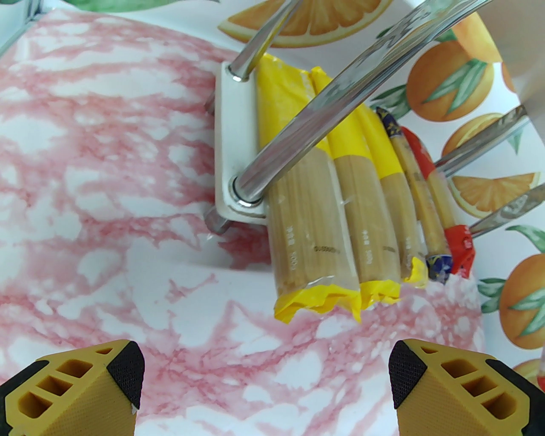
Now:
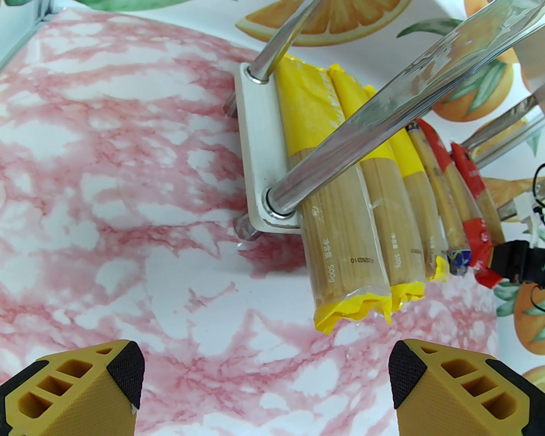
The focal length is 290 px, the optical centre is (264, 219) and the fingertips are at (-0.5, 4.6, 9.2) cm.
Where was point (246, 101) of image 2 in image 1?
[223, 95]
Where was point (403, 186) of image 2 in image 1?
[380, 186]
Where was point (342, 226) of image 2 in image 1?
[309, 215]
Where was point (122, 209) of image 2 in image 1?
[104, 201]
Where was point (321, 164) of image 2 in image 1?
[284, 147]
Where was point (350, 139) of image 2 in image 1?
[312, 118]
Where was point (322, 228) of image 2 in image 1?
[287, 215]
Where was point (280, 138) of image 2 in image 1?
[254, 131]
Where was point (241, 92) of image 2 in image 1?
[221, 88]
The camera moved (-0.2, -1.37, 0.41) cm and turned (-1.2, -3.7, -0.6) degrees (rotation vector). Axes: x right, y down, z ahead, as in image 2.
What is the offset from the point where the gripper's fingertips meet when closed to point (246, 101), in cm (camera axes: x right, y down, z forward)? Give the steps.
In image 1: (223, 95)
Lens distortion: too large to triangulate
Depth by eye ≈ 26.3 cm
Right of the camera ≈ -1.8 cm
Down from the camera ≈ -11.5 cm
From the fingertips = (right, down, depth) − fingertips = (-1.8, -11.5, 26.3) − (-0.5, 4.6, 9.2) = (-1.3, -16.1, 17.1) cm
Between the fingers? no
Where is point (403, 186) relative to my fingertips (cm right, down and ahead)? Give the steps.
In image 1: (380, 186)
Lens distortion: small
With the camera's turn undone = (380, 186) rotated by (1.2, 3.7, 0.6) degrees = (403, 180)
Disparity in y = 180 − 186 = -6 px, too small to triangulate
Depth by eye ≈ 27.9 cm
Right of the camera ≈ 14.8 cm
Down from the camera ≈ -3.5 cm
From the fingertips = (right, down, depth) − fingertips = (14.8, -3.5, 27.9) − (-0.5, 4.6, 9.2) = (15.3, -8.1, 18.7) cm
Between the fingers? no
